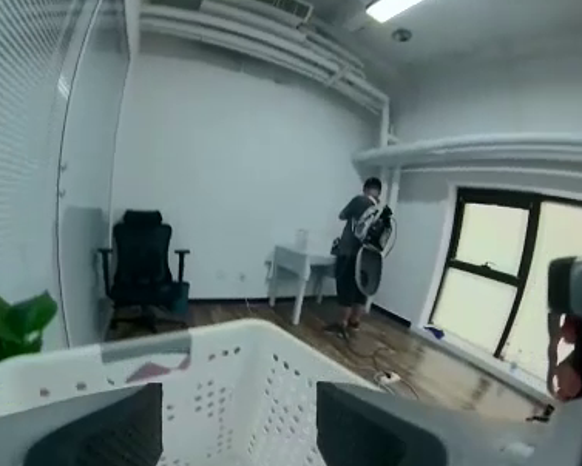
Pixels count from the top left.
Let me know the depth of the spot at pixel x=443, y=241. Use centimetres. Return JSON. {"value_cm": 262.1}
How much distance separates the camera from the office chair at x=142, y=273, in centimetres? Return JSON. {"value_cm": 169.4}
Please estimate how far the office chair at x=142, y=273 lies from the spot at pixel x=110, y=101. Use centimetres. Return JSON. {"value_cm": 137.3}
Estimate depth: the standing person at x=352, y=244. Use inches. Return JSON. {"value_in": 88.7}
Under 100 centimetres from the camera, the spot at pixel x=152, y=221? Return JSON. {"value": false}
